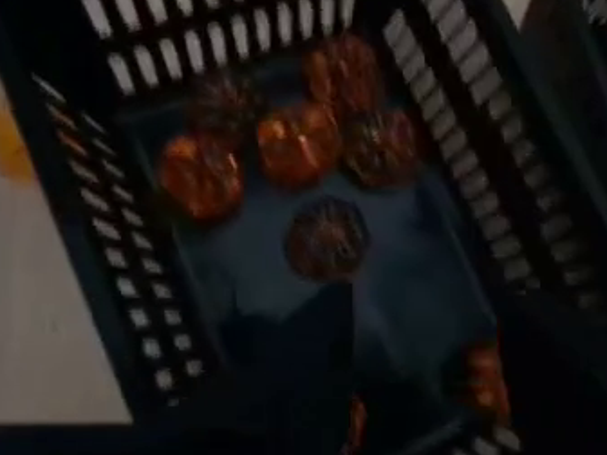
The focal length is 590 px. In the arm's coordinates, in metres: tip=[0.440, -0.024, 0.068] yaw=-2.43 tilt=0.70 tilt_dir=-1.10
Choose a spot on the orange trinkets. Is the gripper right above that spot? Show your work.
Orange trinkets: pixel (277, 150)
Where the gripper would land: (377, 346)
Error right in the image ≈ -0.032 m
Error up in the image ≈ 0.055 m
Image right, in the arm's axes = (cos(yaw), sin(yaw)) = (cos(-2.43), sin(-2.43)) = (-0.757, -0.653)
Image up, in the arm's axes = (-sin(yaw), cos(yaw)) = (0.653, -0.757)
Move = error right * image right + error up * image up = -0.032 * (-0.757, -0.653) + 0.055 * (0.653, -0.757) = (0.060, -0.021) m
Target = tip + move = (0.440, -0.024) + (0.060, -0.021) = (0.500, -0.045) m
Distance to move = sqrt(0.060^2 + (-0.021)^2) = 0.064 m
Lined up (within 0.02 m)? 0.064 >= 0.02, so no
